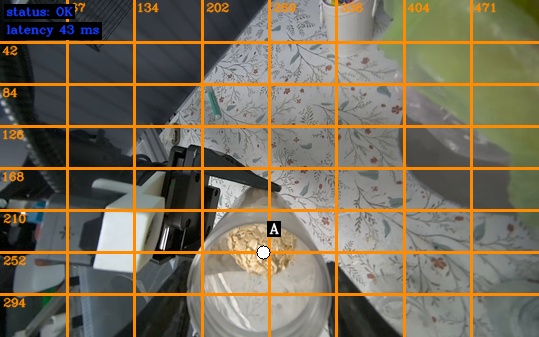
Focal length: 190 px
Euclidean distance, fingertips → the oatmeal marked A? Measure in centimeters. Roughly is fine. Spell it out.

five centimetres

